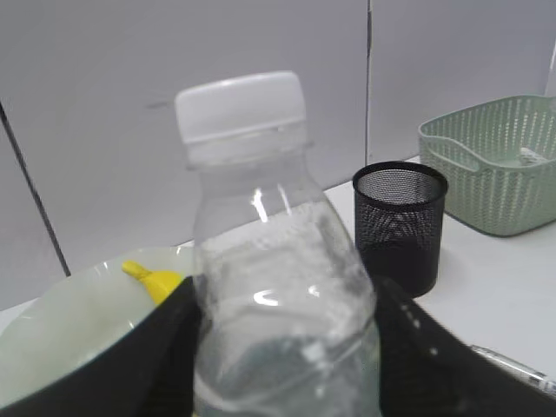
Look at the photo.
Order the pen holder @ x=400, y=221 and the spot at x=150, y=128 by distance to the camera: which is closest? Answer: the pen holder @ x=400, y=221
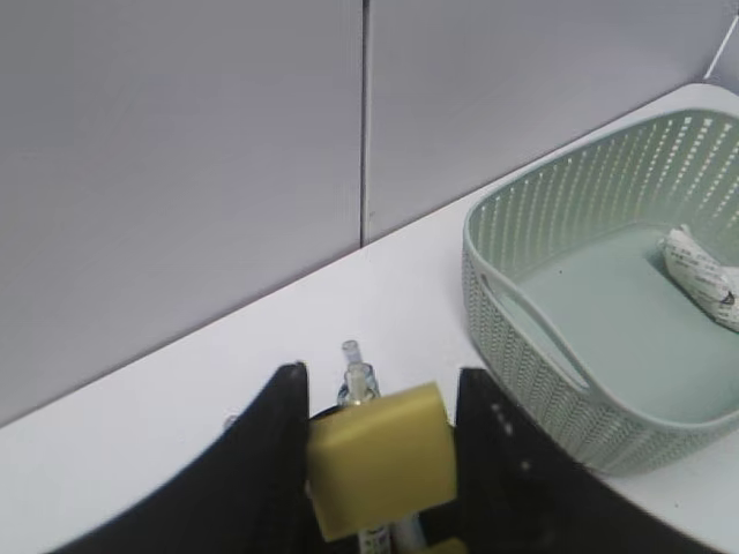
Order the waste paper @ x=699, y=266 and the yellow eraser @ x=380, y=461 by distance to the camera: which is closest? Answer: the yellow eraser
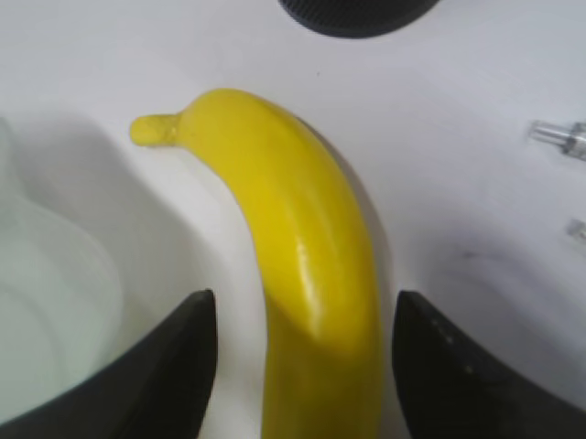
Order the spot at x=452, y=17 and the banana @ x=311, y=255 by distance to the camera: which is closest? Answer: the banana @ x=311, y=255
